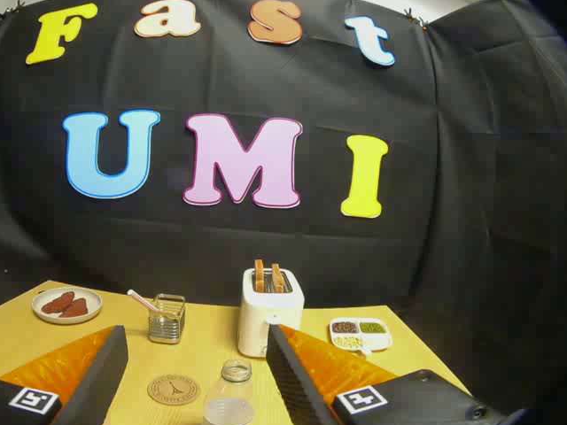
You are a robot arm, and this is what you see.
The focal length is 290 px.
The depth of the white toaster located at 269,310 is 0.523 m.
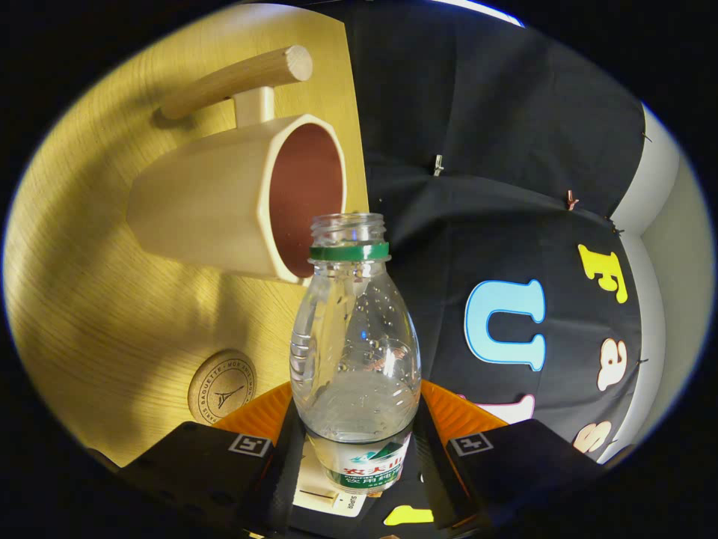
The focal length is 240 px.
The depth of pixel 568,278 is 0.654 m.
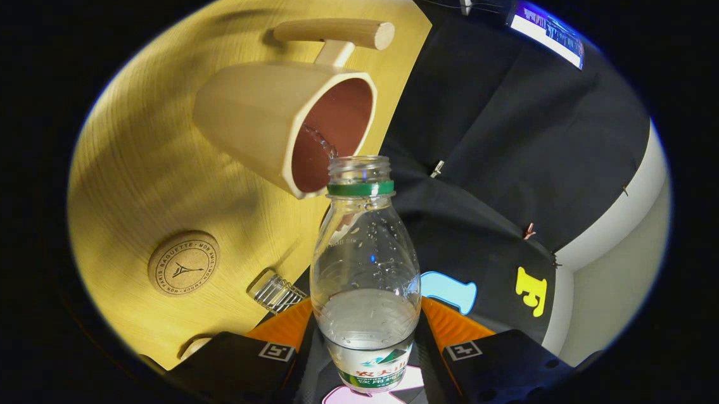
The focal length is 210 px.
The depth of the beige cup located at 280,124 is 0.067 m.
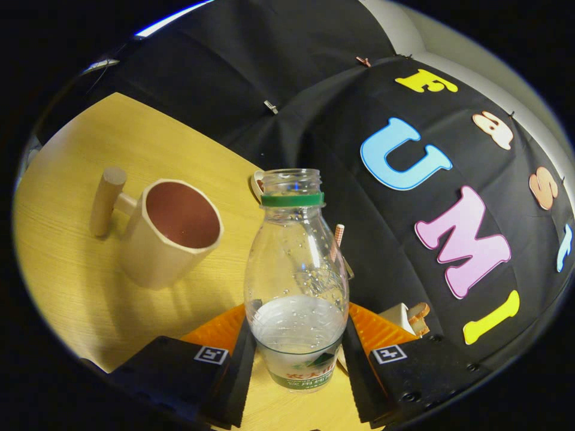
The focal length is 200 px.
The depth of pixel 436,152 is 0.528 m.
